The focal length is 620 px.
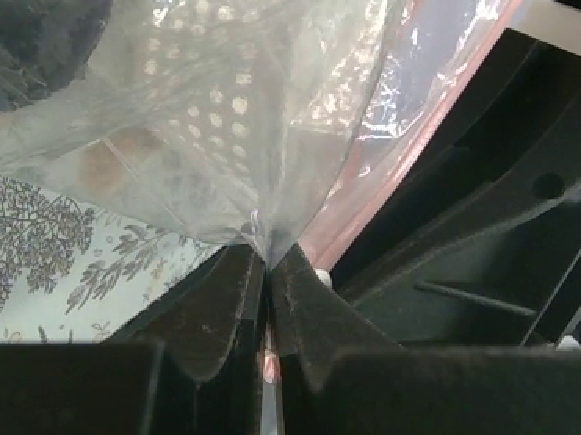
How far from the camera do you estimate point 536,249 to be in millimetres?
192

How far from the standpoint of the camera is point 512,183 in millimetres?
174

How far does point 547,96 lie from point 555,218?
1.59 inches

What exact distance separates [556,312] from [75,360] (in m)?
0.197

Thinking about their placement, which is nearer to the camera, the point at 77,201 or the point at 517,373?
the point at 517,373

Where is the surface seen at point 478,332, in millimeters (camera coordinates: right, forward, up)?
(59, 198, -36)

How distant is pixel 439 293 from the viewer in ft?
0.582

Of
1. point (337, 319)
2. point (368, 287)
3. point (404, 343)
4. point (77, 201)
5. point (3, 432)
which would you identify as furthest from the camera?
point (77, 201)

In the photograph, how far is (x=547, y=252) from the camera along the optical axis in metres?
0.192

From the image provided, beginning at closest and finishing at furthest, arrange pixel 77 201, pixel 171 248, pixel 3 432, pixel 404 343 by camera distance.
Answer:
pixel 3 432, pixel 404 343, pixel 77 201, pixel 171 248

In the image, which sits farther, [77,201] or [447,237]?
[77,201]

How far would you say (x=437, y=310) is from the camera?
184mm

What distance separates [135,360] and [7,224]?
22.7cm

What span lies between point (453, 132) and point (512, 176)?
0.087 ft

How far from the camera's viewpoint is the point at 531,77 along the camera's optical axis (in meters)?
0.201

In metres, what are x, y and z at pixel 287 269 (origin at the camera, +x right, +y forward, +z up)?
(-0.001, 0.113, -0.009)

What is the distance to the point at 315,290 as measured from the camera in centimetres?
10.3

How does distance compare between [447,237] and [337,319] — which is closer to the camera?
[337,319]

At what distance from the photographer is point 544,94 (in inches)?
7.81

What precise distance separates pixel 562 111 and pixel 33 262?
21.1 centimetres

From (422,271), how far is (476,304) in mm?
33

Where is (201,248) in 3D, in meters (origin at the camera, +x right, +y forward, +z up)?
(-0.064, 0.442, -0.021)

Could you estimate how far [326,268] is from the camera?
16.5 cm
